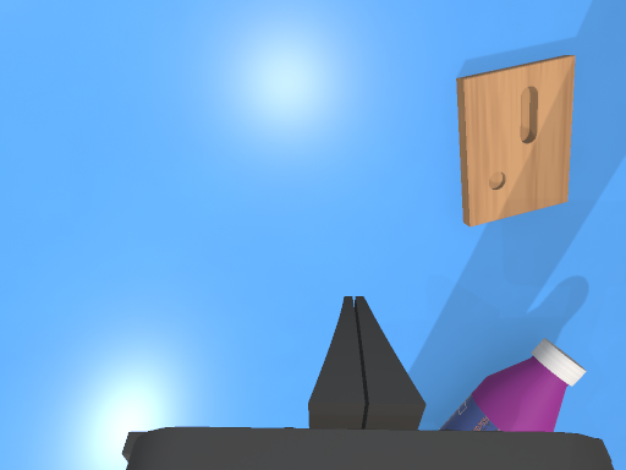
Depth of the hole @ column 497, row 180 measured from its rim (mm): 3
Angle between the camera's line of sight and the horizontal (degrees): 66
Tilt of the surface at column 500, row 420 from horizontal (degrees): 56
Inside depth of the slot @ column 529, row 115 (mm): 7
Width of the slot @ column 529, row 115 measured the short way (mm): 10
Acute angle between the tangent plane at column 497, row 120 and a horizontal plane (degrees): 0
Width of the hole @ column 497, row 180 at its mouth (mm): 11
